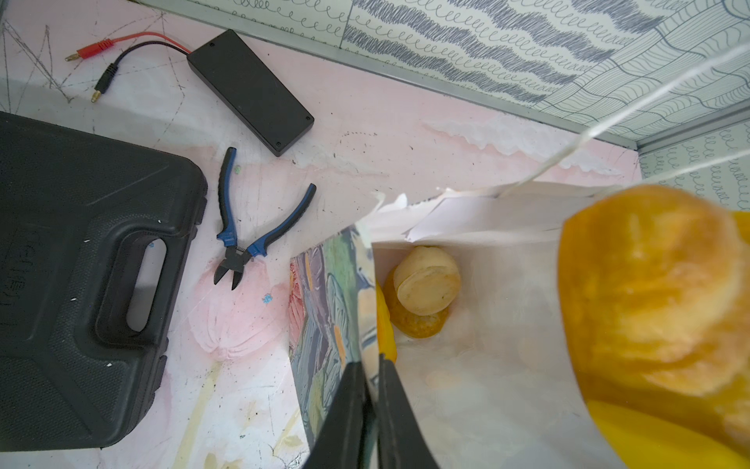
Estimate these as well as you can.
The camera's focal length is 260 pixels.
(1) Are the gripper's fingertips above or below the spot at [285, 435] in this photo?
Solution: Above
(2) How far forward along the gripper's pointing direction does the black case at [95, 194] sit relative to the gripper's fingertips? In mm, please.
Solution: 146
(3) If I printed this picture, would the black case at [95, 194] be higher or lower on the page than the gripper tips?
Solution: Higher
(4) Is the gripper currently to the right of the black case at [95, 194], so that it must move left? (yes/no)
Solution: Yes
